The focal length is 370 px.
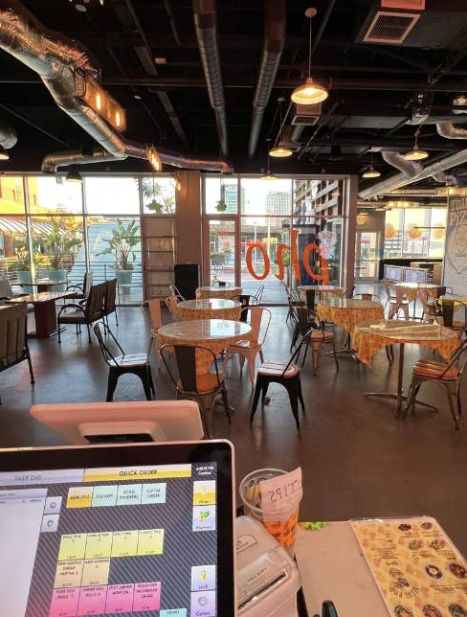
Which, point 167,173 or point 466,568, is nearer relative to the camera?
point 466,568

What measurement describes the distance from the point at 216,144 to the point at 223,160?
119 cm

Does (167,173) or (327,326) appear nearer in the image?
(327,326)

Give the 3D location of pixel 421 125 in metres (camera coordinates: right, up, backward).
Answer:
(3.68, 3.57, -7.00)

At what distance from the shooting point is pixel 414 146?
6.87m

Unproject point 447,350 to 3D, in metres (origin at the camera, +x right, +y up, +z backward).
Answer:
(2.12, -0.41, -3.59)

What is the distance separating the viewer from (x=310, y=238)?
10880 millimetres

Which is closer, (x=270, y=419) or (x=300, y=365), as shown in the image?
(x=270, y=419)

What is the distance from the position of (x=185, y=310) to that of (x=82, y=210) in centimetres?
685

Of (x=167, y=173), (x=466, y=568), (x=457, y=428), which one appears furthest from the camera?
(x=167, y=173)

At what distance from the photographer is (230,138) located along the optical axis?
882 centimetres

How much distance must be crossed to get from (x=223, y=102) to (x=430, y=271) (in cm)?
1184

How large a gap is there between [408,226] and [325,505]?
55.9ft

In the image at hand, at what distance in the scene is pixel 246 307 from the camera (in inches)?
222

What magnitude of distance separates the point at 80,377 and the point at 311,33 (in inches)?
191

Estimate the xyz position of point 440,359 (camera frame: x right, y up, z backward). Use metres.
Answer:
(2.91, -0.71, -5.10)

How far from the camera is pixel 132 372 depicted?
3.63m

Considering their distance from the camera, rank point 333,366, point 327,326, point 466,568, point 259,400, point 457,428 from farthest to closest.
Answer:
1. point 327,326
2. point 333,366
3. point 259,400
4. point 457,428
5. point 466,568

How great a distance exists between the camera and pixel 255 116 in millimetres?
5796

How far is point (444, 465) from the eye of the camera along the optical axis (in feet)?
9.07

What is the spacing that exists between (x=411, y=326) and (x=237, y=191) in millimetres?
7041

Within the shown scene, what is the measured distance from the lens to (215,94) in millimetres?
4691

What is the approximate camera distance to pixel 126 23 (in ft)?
12.1
